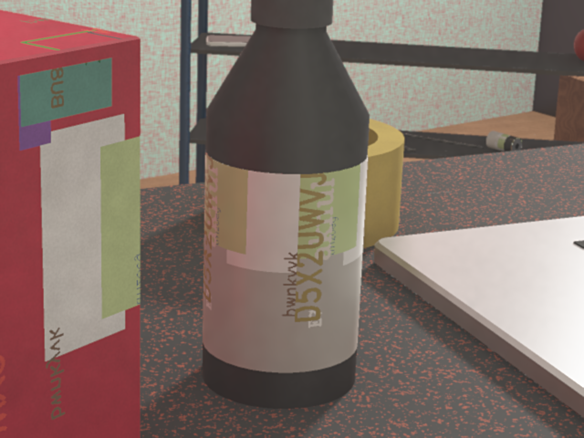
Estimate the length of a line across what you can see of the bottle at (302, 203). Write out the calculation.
True size ≈ 5.9 cm
Edges: (204, 202), (364, 205)
Apparent size = √((364 − 204)² + (205 − 202)²) = 160 px
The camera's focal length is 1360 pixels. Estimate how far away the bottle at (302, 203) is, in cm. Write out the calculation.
Depth = focal length × true size ÷ apparent size = 1360 × 5.9 ÷ 160 = 50.2 cm
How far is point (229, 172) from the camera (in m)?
0.492
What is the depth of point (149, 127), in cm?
356.1
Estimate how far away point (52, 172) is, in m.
0.398
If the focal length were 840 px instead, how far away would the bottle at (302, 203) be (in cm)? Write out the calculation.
Depth = focal length × true size ÷ apparent size = 840 × 5.9 ÷ 160 = 31.0 cm
